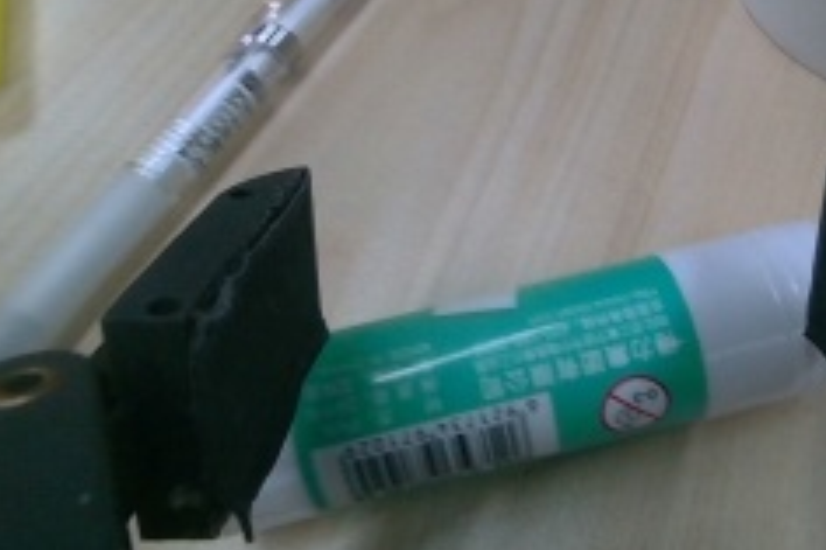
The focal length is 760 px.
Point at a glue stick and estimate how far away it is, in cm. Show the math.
Pixel: (635, 348)
Endpoints: (514, 295), (552, 452)
Span in pixels = √((552 - 514)² + (452 - 295)²) = 162 px
Real span ≈ 2.2 cm
Distance = focal length · real span / span in pixels = 760 · 2.2 / 162 = 10.3 cm
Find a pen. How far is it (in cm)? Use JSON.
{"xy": [40, 317], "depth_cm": 12.8}
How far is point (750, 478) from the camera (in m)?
0.117
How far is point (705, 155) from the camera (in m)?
0.152
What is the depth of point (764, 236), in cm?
11.6
